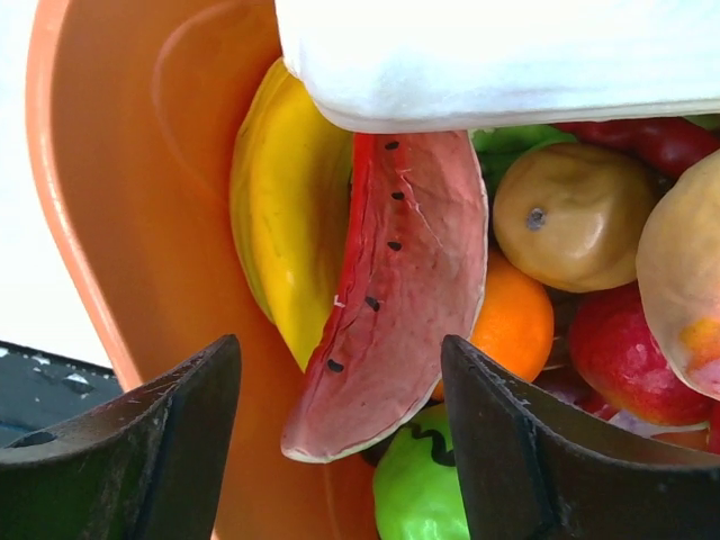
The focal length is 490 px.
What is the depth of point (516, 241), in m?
0.179
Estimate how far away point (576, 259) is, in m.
0.166
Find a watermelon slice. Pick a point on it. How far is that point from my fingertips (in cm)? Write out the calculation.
Where the fingertips would meet: pixel (340, 340), depth ≈ 14.9 cm
Watermelon slice: pixel (407, 300), depth ≈ 17.1 cm
Ahead = object depth - fingertip depth = 17.1 - 14.9 = 2.2 cm
Right of the fingertips ≈ 2.3 cm
Down from the fingertips ≈ -1.1 cm
Total distance = √(ahead² + right² + down²) = √(2.2² + 2.3² + (-1.1)²) = 3.4 cm
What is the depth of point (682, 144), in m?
0.171
